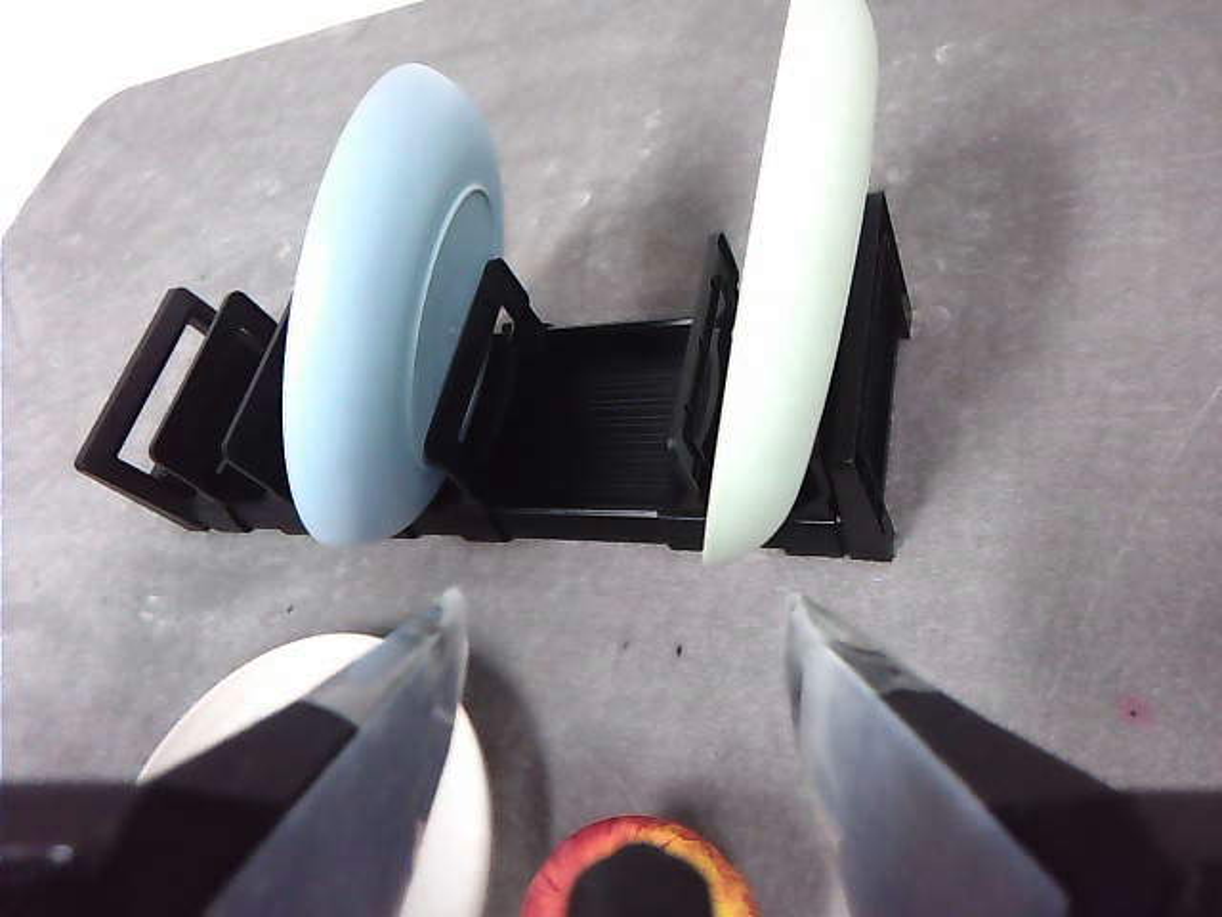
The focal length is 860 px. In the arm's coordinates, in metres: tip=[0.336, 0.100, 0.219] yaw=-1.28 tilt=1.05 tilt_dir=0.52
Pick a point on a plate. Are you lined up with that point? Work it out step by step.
Plate: at (405, 230)
Spot straight below the gripper: (839, 874)
Gap right in the image ≈ -0.090 m
Gap up in the image ≈ 0.169 m
Image right, in the arm's axes = (cos(yaw), sin(yaw)) = (cos(-1.28), sin(-1.28)) = (0.287, -0.958)
Image up, in the arm's axes = (-sin(yaw), cos(yaw)) = (0.958, 0.287)
Move = gap right · image right + gap up · image up = -0.090 · (0.287, -0.958) + 0.169 · (0.958, 0.287) = (0.136, 0.135) m
Goal = tip + move = (0.336, 0.100) + (0.136, 0.135) = (0.472, 0.235) m
Distance to move = √(0.136² + 0.135²) = 0.192 m
Lined up (within 0.02 m)? 0.192 ≥ 0.02, so no
